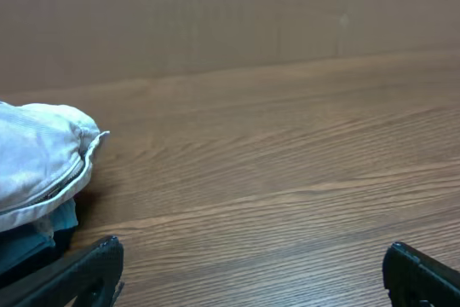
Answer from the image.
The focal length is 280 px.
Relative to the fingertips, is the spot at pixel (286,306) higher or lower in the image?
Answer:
Lower
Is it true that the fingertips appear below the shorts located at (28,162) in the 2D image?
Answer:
Yes
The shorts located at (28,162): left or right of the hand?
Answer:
Left
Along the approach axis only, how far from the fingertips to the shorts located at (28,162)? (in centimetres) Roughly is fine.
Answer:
9 centimetres
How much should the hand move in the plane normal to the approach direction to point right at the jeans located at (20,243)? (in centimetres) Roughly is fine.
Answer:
18 centimetres left and 8 centimetres down
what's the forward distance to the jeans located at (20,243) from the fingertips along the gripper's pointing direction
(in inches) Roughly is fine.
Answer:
3 inches
